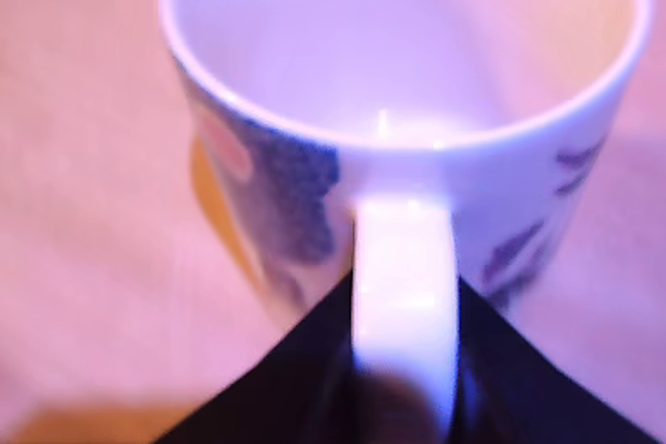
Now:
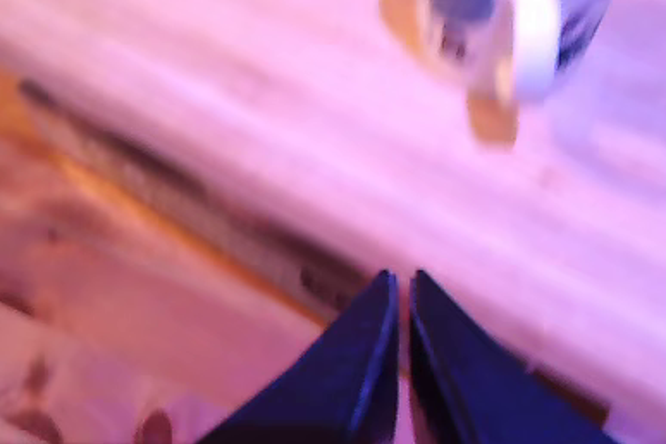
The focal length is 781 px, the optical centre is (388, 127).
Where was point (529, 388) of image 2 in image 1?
on the gripper
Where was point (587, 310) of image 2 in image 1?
out of view
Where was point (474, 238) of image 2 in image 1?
out of view
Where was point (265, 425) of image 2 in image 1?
on the gripper
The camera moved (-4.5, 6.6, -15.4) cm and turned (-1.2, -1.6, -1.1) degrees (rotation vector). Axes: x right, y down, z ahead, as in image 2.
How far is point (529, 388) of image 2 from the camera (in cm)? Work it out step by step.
Match in image 1: it moves with the camera, so can't triangulate
Depth by eye: about 9.1 cm
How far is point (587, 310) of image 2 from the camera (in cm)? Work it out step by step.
Match in image 1: out of view, so can't triangulate
Depth by eye: about 27.1 cm
